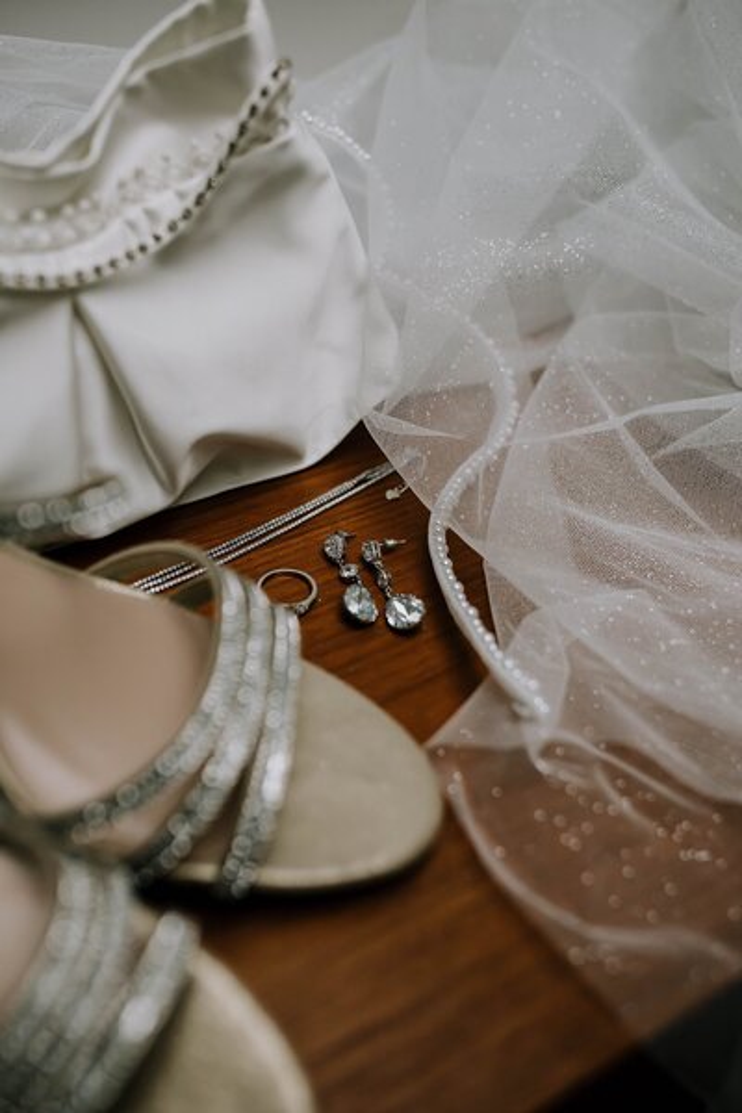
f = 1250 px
Question: Whats the length of the teardrop crystal earring at (x=351, y=577)
Answer: 0.031 m.

Question: Need depth of the teardrop crystal earring at (x=351, y=577) from the camera.
Answer: 0.419 m.

Question: In the real world, how wide is the rhinestone shoe strap at (x=219, y=755)?
Answer: 0.009 m.

